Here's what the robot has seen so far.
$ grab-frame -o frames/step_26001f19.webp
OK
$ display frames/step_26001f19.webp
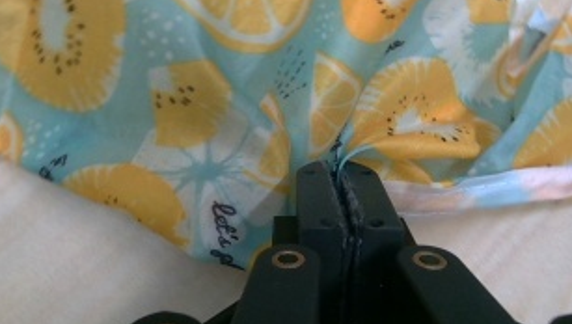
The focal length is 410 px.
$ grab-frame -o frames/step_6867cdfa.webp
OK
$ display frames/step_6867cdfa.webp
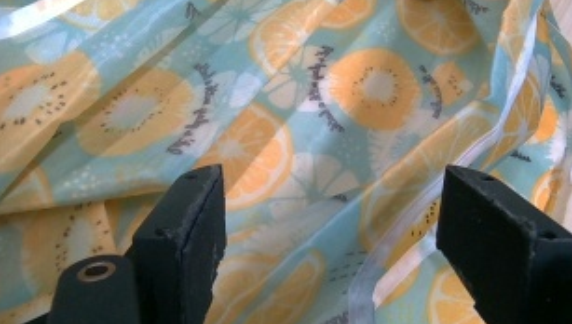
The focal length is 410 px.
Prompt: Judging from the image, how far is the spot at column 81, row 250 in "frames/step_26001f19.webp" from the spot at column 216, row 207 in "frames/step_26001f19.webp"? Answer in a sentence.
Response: The direct distance between the spot at column 81, row 250 in "frames/step_26001f19.webp" and the spot at column 216, row 207 in "frames/step_26001f19.webp" works out to 49 mm.

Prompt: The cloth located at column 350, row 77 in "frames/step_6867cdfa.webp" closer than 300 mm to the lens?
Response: yes

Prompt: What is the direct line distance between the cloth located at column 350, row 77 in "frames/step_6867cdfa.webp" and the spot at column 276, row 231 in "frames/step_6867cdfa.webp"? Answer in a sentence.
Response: The spot at column 276, row 231 in "frames/step_6867cdfa.webp" lies at a distance from the cloth located at column 350, row 77 in "frames/step_6867cdfa.webp" of about 88 mm.

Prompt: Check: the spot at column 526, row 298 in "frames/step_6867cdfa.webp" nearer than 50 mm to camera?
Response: no

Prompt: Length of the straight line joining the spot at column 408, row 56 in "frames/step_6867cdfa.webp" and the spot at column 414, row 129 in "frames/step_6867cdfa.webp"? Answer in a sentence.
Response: The real-world distance between the spot at column 408, row 56 in "frames/step_6867cdfa.webp" and the spot at column 414, row 129 in "frames/step_6867cdfa.webp" is approximately 44 mm.

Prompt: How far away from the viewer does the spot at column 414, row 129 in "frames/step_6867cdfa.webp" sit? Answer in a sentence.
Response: The z-distance from the camera to the spot at column 414, row 129 in "frames/step_6867cdfa.webp" is 197 mm.

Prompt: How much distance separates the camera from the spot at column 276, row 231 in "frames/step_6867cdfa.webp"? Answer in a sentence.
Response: The camera is separated from the spot at column 276, row 231 in "frames/step_6867cdfa.webp" by 166 mm.

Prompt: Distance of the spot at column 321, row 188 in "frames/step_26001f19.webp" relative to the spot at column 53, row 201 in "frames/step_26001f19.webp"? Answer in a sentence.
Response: The estimated distance from the spot at column 321, row 188 in "frames/step_26001f19.webp" to the spot at column 53, row 201 in "frames/step_26001f19.webp" is 71 mm.

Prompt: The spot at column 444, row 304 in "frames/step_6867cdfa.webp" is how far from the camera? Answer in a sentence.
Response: The z-distance from the camera to the spot at column 444, row 304 in "frames/step_6867cdfa.webp" is 165 mm.

